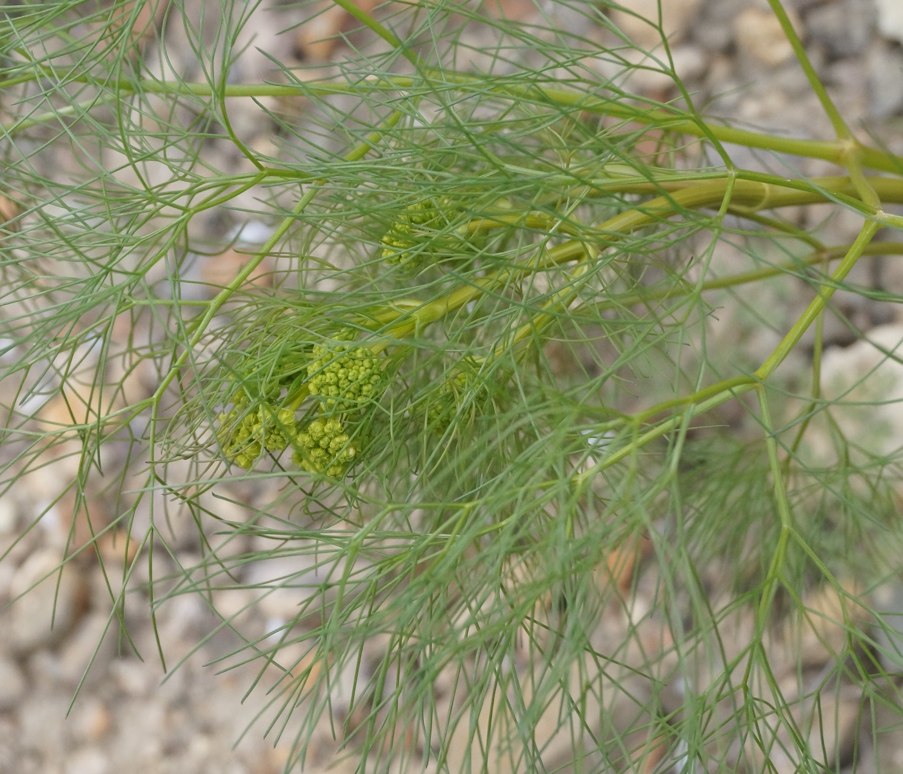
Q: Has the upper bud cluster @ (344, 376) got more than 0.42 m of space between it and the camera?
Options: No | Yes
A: No
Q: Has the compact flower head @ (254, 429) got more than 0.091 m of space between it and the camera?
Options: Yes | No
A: Yes
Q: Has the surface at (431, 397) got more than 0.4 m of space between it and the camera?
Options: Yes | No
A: No
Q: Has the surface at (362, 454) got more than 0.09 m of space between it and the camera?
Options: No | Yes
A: Yes
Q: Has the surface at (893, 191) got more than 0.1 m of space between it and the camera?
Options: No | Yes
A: Yes
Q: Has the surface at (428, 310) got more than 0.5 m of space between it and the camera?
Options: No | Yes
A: No
